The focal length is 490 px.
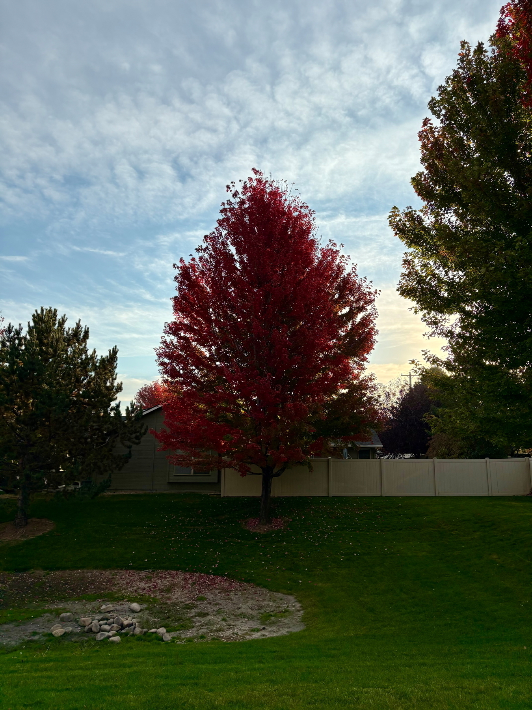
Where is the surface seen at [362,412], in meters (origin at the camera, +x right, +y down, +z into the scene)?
(4.18, 2.47, 20.94)

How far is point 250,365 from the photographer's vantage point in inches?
720

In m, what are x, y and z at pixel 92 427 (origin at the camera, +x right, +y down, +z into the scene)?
(-7.40, 3.09, 20.73)

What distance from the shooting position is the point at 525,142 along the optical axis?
12.5 meters

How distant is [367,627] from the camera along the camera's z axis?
11.1 m

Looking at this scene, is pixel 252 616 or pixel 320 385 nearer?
pixel 252 616

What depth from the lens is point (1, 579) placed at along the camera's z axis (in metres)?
15.3

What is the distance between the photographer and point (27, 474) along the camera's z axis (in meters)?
19.2

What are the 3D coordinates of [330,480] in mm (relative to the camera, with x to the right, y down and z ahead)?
(3242, 6355, 24562)

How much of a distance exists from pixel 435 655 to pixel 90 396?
633 inches

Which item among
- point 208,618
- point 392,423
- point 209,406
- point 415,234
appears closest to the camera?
point 208,618

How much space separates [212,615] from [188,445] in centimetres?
728

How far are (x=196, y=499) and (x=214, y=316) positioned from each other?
1077cm

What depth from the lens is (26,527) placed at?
20125mm

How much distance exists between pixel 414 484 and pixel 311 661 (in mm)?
17604

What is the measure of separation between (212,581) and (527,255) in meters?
12.5

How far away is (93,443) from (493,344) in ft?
52.6

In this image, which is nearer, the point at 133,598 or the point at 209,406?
the point at 133,598

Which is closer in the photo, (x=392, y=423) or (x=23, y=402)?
(x=23, y=402)

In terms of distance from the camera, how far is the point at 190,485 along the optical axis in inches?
1115

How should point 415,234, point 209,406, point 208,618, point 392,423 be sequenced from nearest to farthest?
point 208,618
point 415,234
point 209,406
point 392,423

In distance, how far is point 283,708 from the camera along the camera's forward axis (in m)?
6.01

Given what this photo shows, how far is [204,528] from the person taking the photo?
773 inches
